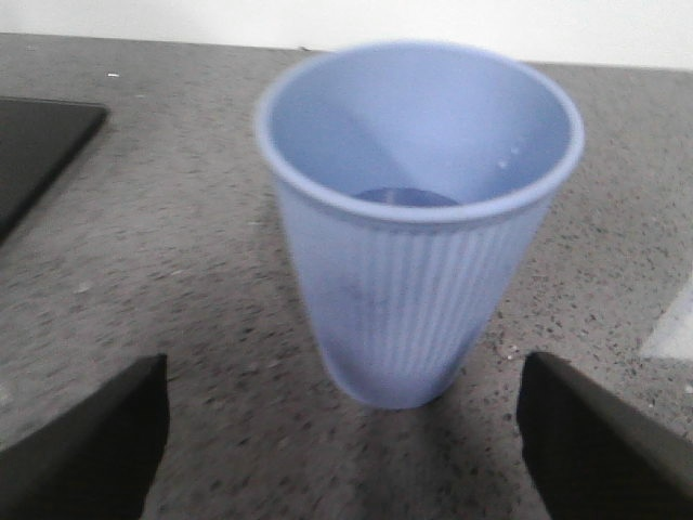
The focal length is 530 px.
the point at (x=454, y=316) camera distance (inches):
6
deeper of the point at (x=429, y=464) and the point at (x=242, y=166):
point at (x=242, y=166)
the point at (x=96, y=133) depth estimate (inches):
13
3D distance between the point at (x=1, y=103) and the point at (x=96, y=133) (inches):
3
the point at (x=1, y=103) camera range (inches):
13
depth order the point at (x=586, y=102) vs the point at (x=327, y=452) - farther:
point at (x=586, y=102)
